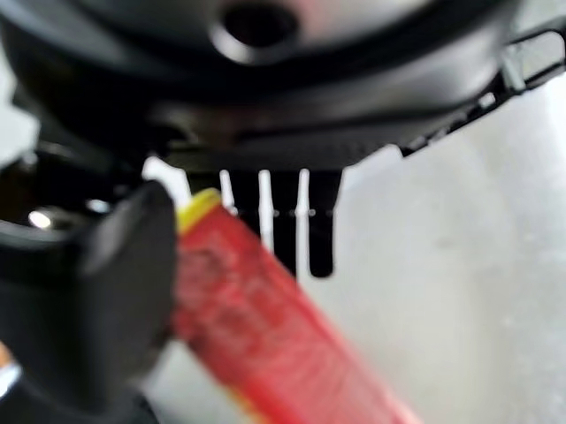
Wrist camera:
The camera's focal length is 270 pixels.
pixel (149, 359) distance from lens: 81 millimeters
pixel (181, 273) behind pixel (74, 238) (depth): 49 millimeters
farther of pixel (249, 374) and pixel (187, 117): pixel (249, 374)
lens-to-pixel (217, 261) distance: 108 millimeters
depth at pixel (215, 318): 103 millimeters
